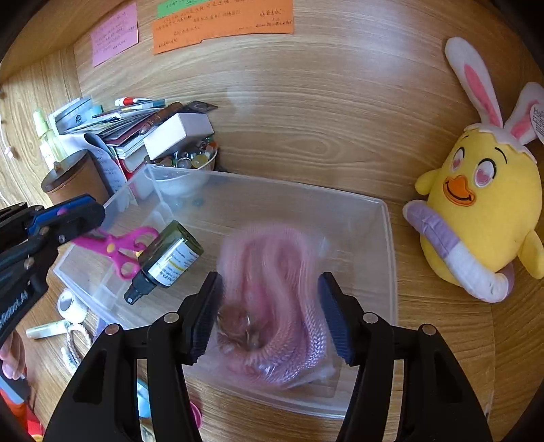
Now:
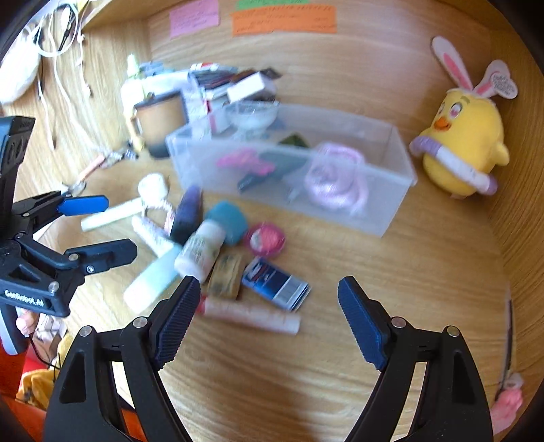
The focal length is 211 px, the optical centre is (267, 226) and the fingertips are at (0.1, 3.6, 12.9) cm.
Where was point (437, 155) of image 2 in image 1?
[447, 258]
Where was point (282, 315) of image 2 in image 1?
out of view
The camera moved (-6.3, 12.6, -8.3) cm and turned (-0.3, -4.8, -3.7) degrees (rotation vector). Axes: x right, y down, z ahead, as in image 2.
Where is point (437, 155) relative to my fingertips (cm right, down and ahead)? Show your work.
In image 1: (447, 258)
Lens distortion: too large to triangulate
Depth ≈ 19.5 cm
Right of the camera ≈ 21.9 cm
Down from the camera ≈ -9.2 cm
From the fingertips = (right, down, depth) − fingertips = (21.9, -9.2, 19.5) − (0.1, 3.6, 12.9) = (21.8, -12.8, 6.6) cm
Between the fingers? no
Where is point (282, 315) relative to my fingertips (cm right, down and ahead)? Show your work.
In image 1: out of view, so can't triangulate
Depth ≈ 13.3 cm
Right of the camera ≈ 1.0 cm
Down from the camera ≈ 6.0 cm
From the fingertips = (right, down, depth) − fingertips = (1.0, 6.0, 13.3) − (0.1, 3.6, 12.9) = (0.9, 2.4, 0.4) cm
Between the fingers? no
